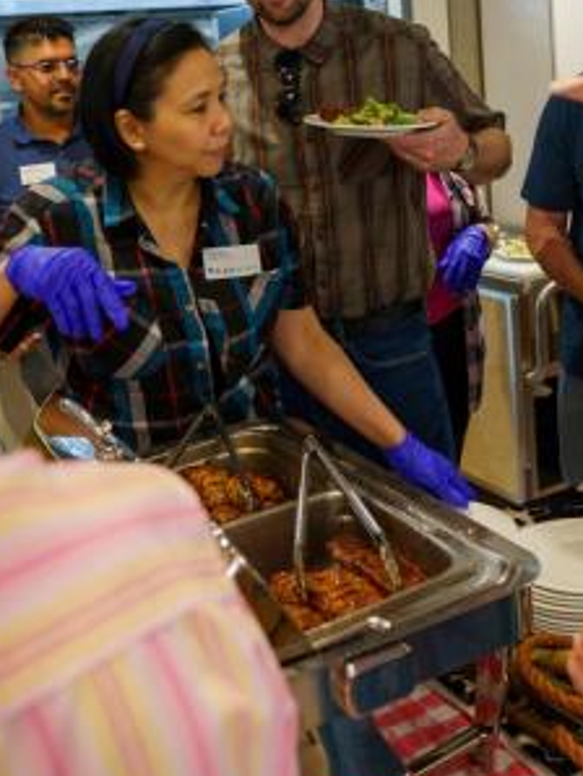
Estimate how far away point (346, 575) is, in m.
1.322
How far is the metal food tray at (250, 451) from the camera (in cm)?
169.7
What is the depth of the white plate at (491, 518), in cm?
149.4
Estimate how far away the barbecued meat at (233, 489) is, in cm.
157.9
